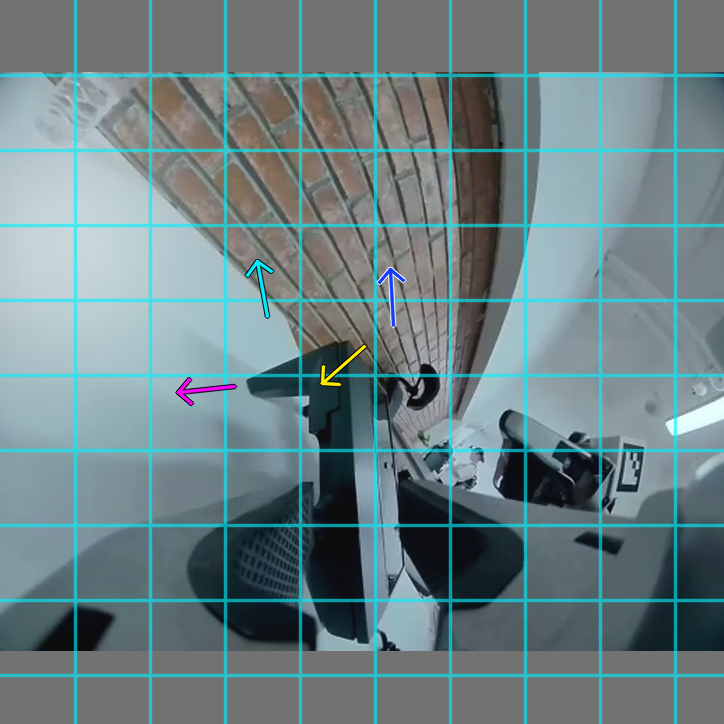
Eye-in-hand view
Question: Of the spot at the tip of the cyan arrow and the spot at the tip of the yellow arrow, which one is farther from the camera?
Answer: spot at the tip of the cyan arrow

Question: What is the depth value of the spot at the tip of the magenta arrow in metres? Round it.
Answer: 0.11

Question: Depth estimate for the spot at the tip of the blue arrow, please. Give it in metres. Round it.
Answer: 0.54

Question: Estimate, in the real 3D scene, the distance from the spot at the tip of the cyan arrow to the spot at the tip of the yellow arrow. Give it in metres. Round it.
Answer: 0.36

